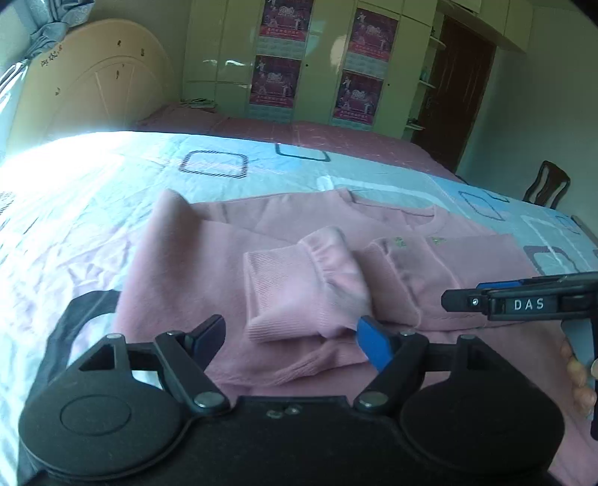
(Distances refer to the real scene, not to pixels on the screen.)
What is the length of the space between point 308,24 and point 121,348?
8.239 feet

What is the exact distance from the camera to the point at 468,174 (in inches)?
118.45

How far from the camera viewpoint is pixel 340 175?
0.459m

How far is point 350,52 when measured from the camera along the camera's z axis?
1.874 metres

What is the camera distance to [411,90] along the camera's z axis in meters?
2.099

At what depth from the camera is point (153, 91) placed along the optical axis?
1348 mm

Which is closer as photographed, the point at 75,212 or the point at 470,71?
the point at 75,212

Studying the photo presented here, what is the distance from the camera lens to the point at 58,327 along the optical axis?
0.151m

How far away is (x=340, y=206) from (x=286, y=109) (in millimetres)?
2177

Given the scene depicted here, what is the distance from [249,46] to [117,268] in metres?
2.344

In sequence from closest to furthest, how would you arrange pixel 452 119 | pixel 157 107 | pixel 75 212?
pixel 75 212, pixel 157 107, pixel 452 119

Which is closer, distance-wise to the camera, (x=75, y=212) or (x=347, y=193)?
(x=75, y=212)

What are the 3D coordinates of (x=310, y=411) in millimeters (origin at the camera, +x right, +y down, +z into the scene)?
(4, 36, 57)

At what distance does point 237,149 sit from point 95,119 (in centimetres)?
88.7

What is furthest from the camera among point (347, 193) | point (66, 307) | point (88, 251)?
point (347, 193)

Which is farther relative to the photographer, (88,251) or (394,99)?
(394,99)

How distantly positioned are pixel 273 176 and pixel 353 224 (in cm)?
15.2

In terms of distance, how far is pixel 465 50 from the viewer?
2091 mm

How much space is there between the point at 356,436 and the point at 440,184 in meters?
0.623

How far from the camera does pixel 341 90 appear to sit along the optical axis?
2.101 meters

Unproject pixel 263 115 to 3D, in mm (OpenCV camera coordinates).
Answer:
(-253, -1208, 2208)

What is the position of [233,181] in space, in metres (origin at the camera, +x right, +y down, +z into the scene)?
(-0.082, -0.102, 0.374)

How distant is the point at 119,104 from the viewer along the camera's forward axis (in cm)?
100.0
